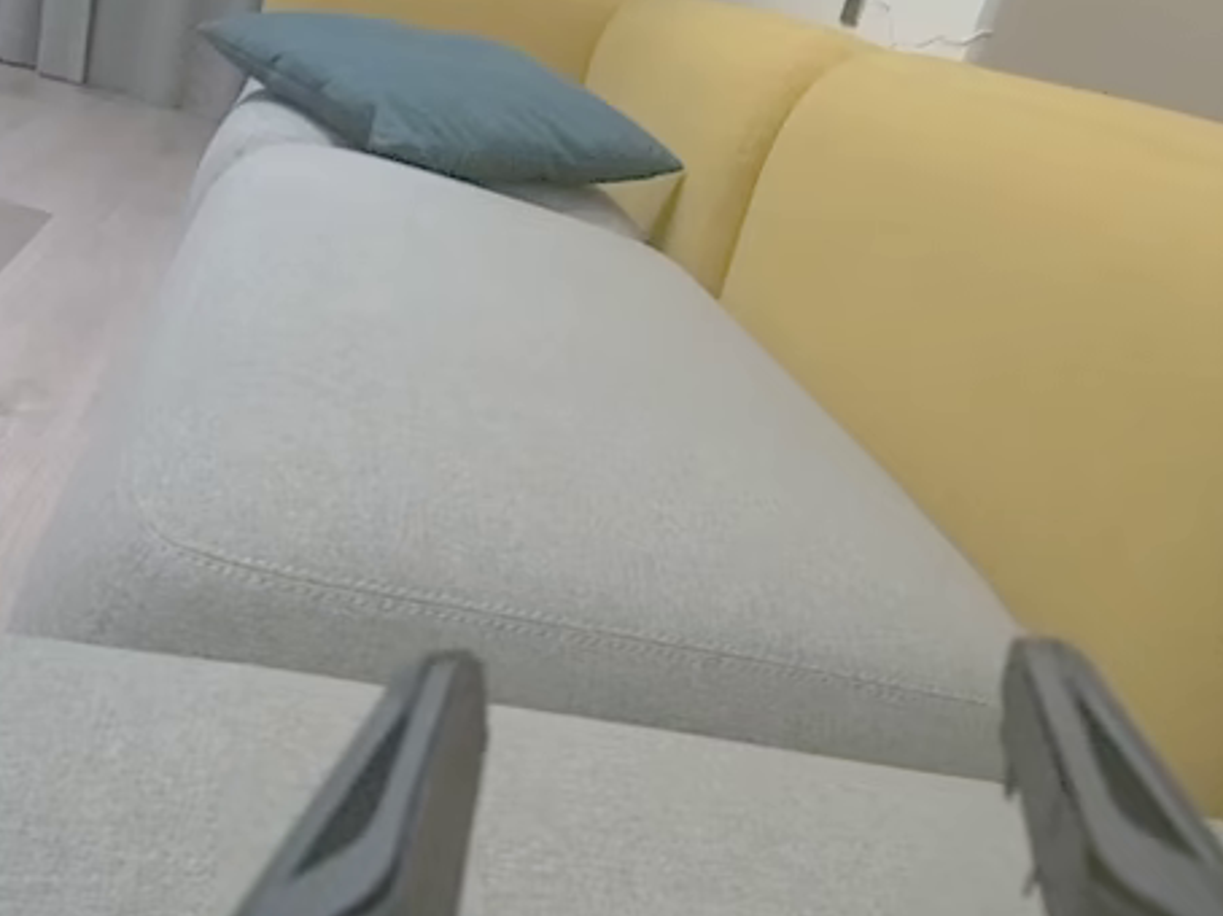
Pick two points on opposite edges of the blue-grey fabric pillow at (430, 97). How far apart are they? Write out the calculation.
Physical size ≈ 65.5 cm
Opposite edges: (205, 36), (681, 165)
Size in pixels = √((681 - 205)² + (165 - 36)²) = 493 px
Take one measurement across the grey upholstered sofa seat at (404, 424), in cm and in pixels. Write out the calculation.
Physical size ≈ 52.0 cm
Opposite edges: (117, 381), (908, 501)
Size in pixels = √((908 - 117)² + (501 - 381)²) = 800 px
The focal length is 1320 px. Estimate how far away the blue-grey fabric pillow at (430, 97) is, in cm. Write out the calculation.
Distance = focal length × physical size / size in pixels = 1320 × 65.5 / 493 = 175.4 cm
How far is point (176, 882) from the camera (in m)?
0.320
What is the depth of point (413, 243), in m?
1.114
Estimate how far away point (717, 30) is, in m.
1.956
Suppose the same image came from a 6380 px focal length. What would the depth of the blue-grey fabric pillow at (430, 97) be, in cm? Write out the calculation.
Distance = focal length × physical size / size in pixels = 6380 × 65.5 / 493 = 847.6 cm
